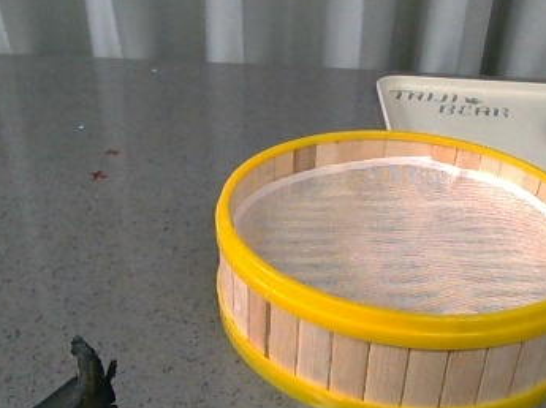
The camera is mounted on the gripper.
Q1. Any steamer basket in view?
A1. yes

